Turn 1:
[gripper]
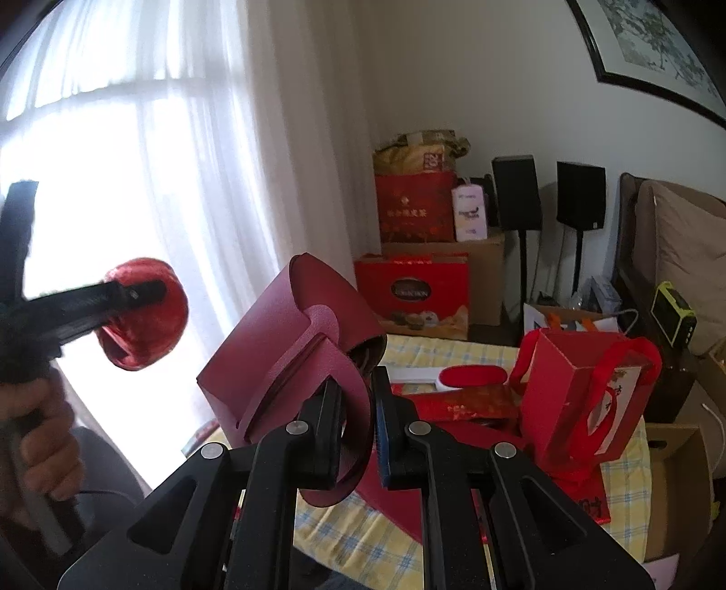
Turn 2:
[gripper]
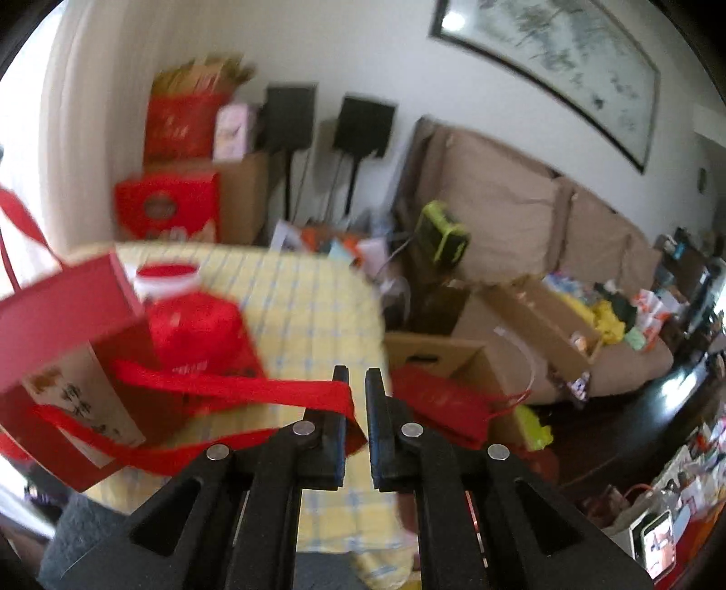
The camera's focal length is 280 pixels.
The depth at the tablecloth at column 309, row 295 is 37 centimeters.
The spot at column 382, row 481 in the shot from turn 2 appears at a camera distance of 6 centimeters.
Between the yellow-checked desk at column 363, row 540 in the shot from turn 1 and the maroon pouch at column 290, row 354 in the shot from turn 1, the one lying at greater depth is the yellow-checked desk.
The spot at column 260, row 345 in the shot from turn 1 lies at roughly 13 centimeters from the camera.
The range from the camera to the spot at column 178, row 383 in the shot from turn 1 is 49 centimeters.
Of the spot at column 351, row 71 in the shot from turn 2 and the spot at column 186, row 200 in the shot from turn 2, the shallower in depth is the spot at column 186, row 200 in the shot from turn 2.
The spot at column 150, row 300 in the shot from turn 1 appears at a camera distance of 17 centimeters.
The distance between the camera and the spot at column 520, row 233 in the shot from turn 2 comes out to 86 centimeters.
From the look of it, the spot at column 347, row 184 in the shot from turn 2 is 109 centimeters from the camera.
